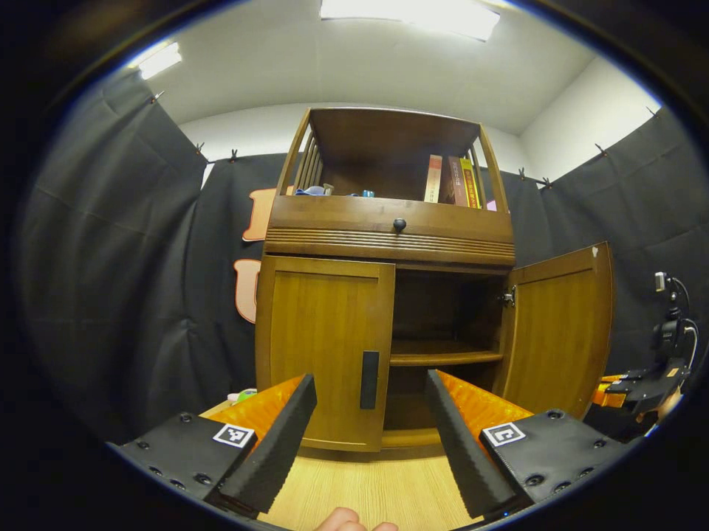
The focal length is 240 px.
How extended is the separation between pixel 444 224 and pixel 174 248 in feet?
3.976

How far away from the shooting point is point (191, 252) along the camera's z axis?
3.502ft

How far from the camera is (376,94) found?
5.875 feet

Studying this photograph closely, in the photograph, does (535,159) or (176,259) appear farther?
(535,159)

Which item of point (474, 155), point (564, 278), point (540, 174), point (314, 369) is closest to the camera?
point (564, 278)

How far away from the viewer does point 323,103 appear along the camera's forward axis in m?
1.907

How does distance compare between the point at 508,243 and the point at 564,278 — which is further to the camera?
the point at 508,243

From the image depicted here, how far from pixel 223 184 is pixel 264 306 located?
45.88 inches

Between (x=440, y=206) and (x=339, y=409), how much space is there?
585mm

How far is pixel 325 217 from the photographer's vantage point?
0.519m

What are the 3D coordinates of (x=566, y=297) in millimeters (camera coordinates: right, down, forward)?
(381, 65, 296)

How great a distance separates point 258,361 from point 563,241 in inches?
60.76

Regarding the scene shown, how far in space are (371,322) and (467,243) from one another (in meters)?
0.292

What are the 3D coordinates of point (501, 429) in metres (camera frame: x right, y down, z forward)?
(0.058, 0.076, 0.059)

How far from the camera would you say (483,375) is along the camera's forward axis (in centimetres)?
52.4

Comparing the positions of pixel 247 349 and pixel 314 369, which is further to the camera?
pixel 247 349

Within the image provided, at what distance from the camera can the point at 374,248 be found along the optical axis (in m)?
0.495

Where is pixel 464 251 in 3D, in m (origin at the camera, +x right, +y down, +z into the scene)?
(0.243, -0.037, 0.483)

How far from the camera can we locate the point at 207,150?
1.689m

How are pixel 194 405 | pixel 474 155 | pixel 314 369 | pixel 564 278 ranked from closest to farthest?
1. pixel 564 278
2. pixel 314 369
3. pixel 474 155
4. pixel 194 405

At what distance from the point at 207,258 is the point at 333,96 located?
215.8 cm

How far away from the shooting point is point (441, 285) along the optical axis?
0.878 m

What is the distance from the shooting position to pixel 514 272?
1.516ft
